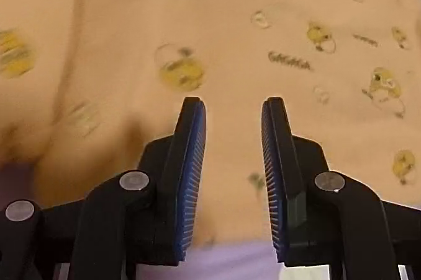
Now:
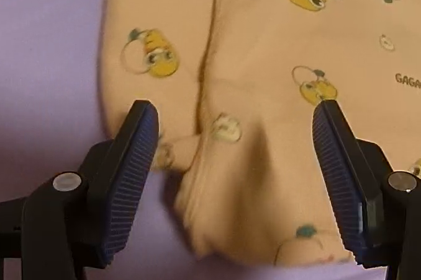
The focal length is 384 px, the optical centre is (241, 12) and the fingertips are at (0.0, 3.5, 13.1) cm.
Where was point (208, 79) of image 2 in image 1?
[69, 69]
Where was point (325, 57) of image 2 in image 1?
[190, 38]
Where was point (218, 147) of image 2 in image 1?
[74, 134]
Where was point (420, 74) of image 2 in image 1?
[298, 51]
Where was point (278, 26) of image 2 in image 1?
[142, 9]
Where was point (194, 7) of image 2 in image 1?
[56, 0]
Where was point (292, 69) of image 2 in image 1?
[154, 50]
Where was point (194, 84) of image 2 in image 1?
[54, 76]
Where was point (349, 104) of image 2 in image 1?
[214, 85]
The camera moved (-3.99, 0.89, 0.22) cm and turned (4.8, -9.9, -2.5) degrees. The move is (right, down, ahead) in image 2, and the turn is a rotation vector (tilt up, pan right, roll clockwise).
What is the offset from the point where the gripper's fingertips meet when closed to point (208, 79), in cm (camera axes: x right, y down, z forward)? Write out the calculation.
Same point in image 1: (69, 69)
Lens distortion: too large to triangulate
Depth by eye ≈ 16.5 cm
Right of the camera = (x − centre x) × depth / focal length = (208 − 241) × 16.5 / 384 = -1.4 cm
Down from the camera = (y − centre y) × depth / focal length = (79 − 12) × 16.5 / 384 = 2.9 cm
Offset = (right, down, depth) − fingertips = (-1.4, 2.9, 16.5) − (0.0, 3.5, 13.1) = (-1.4, -0.6, 3.4) cm
Between the fingers? no
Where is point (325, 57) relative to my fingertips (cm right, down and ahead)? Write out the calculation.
Same point in image 1: (190, 38)
Lens distortion: small
Corrected for the turn = (190, 38) rotated by (-4.8, 9.9, 2.5) degrees = (255, 69)
Disparity in x = 255 − 325 = -70 px
Pixels from centre = 255 − 241 = 14 px
Depth = (focal length × move right − pixels from centre × move ahead) / disparity = (384 × (-3.99) − 14 × 0.22) / (-70) = (-1532.16 − 3.08) / (-70) = -1535.24 / (-70) = 21.9 cm
Right of the camera ≈ 4.9 cm
Down from the camera ≈ 2.7 cm
Offset = (right, down, depth) − fingertips = (4.9, 2.7, 21.9) − (0.0, 3.5, 13.1) = (4.9, -0.8, 8.8) cm
Between the fingers? no
